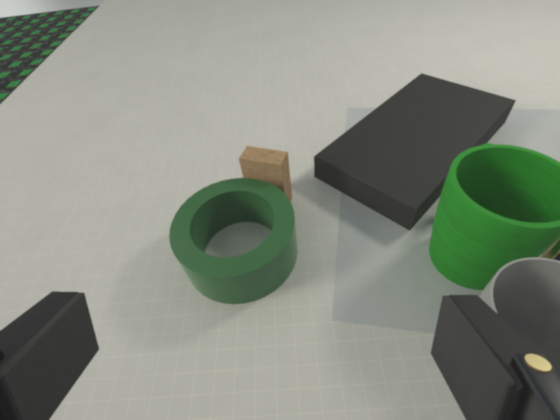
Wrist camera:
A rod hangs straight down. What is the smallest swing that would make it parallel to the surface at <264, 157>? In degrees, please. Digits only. 89
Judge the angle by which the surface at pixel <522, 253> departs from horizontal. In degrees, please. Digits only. 87
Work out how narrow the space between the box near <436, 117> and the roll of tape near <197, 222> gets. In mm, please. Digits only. 71
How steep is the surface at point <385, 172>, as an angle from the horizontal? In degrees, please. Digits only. 0
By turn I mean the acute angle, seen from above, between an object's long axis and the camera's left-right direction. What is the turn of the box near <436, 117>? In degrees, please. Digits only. 45
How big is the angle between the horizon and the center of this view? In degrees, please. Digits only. 48
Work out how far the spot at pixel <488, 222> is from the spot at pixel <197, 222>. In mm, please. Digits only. 234
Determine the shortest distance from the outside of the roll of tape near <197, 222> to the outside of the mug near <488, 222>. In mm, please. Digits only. 116
